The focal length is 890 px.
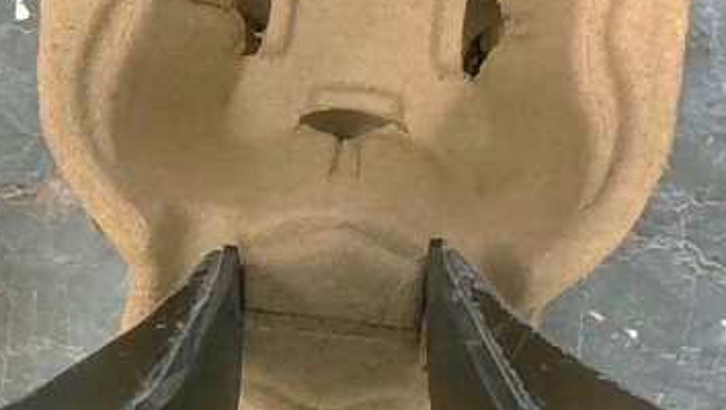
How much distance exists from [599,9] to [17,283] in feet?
0.628

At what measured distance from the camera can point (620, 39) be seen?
14.2cm

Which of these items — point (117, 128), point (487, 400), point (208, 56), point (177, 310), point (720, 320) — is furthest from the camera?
point (720, 320)

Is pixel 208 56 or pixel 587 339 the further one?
pixel 587 339

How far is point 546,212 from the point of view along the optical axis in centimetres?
15.4

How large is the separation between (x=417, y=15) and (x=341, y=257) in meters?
0.060

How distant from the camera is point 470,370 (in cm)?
9.7

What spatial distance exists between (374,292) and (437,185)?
0.100 feet

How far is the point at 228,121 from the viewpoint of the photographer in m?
0.174

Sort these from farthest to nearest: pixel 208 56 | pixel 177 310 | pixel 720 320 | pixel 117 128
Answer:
1. pixel 720 320
2. pixel 208 56
3. pixel 117 128
4. pixel 177 310

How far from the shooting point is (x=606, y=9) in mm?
142

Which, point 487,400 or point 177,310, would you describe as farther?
point 177,310

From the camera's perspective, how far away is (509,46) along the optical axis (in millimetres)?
174

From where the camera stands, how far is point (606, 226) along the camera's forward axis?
14.7cm

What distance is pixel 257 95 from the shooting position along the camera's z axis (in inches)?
7.07

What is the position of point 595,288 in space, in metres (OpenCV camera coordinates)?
(0.065, 0.023, 0.250)

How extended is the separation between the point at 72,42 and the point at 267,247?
4.6cm

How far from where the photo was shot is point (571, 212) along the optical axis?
0.489 feet

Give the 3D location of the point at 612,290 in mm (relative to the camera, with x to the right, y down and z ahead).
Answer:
(69, 24, 249)

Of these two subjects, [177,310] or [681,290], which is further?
[681,290]

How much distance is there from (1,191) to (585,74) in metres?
0.187

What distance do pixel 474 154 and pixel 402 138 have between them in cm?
1.5

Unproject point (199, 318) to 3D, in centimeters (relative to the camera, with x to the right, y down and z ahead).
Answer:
(-2.0, 1.4, 11.0)
